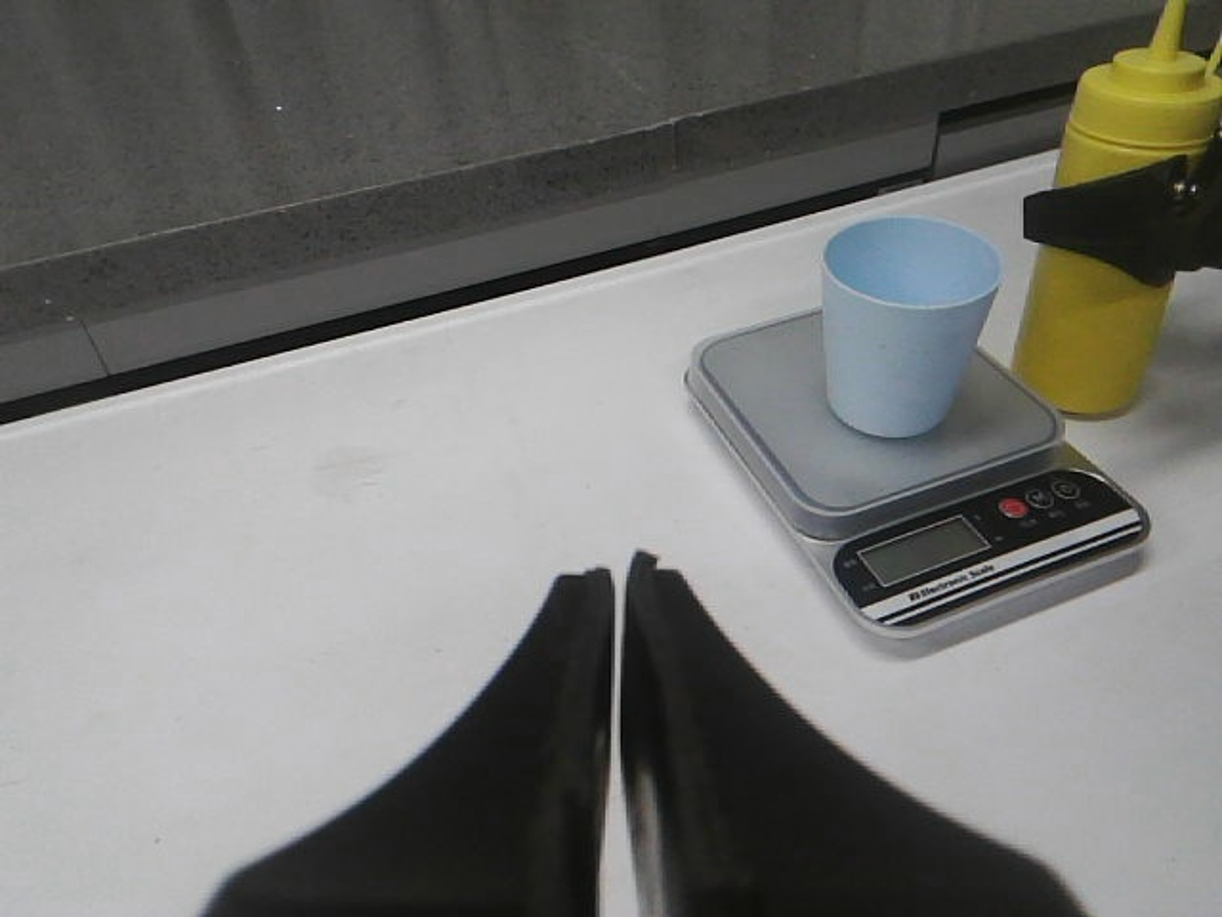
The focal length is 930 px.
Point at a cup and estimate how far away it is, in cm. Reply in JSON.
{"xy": [909, 281], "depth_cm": 44.7}
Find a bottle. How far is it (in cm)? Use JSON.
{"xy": [1148, 106], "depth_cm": 40.4}
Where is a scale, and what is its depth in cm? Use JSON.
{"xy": [965, 526], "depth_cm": 42.3}
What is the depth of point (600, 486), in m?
0.487
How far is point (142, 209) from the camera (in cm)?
54.8
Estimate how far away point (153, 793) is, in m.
0.371
